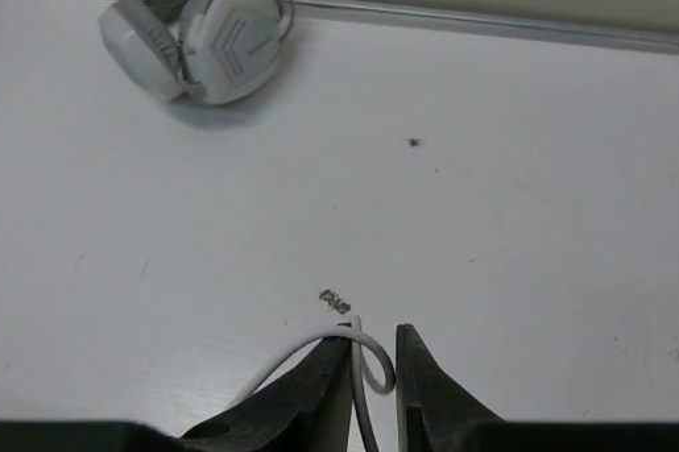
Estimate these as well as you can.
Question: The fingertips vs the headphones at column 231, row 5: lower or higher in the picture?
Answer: Lower.

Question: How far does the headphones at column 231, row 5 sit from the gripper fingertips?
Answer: 416 millimeters.

